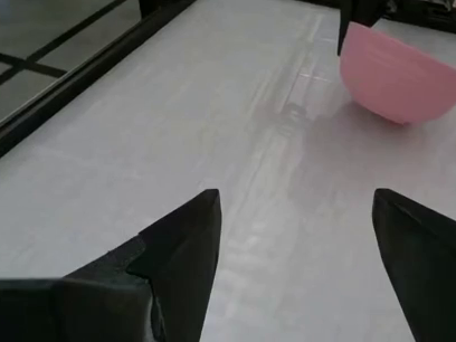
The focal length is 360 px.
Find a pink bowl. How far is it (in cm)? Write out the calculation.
Location: (406, 85)
Endpoints: (341, 54), (449, 108)
Span in pixels = sqrt((449 - 341)^2 + (108 - 54)^2) = 121 px
Actual span ≈ 12.2 cm
Distance = focal length * actual span / span in pixels = 360 * 12.2 / 121 = 36.3 cm
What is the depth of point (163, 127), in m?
0.40
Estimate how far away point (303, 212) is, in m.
0.33
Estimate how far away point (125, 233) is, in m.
0.30
